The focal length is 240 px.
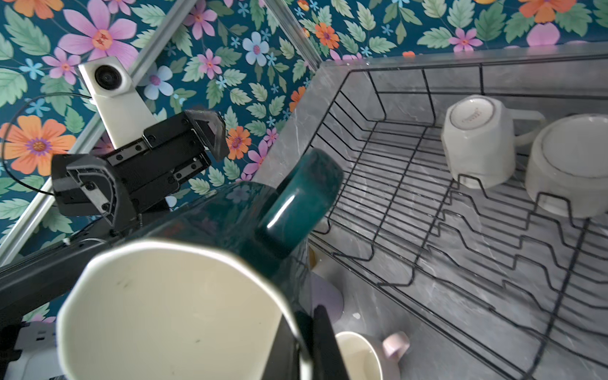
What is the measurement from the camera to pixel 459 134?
11.92 inches

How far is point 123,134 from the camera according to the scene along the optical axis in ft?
0.821

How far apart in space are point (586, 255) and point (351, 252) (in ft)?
0.986

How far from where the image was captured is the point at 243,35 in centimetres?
68.7

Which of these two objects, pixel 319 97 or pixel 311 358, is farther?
pixel 319 97

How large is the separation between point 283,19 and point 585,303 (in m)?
0.826

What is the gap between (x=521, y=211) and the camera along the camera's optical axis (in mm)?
347

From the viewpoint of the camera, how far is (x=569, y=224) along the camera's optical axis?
12.40 inches

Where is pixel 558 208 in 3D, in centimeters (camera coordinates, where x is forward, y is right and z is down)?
(29.6, 29.8, 2.0)

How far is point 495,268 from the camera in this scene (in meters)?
0.341

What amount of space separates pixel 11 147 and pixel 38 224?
0.163 meters

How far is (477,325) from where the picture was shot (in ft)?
1.086

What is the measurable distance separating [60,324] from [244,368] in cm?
7.0

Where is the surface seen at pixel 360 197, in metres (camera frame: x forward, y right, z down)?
(0.513, 0.116, 0.012)

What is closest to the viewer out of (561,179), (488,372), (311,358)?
(311,358)

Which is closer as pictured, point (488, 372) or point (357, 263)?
point (488, 372)

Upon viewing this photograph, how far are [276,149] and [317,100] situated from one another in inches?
7.40

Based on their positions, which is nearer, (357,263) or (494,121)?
(494,121)

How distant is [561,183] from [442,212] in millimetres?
160

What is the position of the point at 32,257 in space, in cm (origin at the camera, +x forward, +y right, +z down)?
(30.2, -34.3, 7.9)

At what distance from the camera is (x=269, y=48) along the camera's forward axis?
74.3 centimetres

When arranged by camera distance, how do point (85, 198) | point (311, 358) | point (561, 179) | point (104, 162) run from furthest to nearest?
point (561, 179) > point (85, 198) > point (104, 162) > point (311, 358)

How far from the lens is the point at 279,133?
784 mm
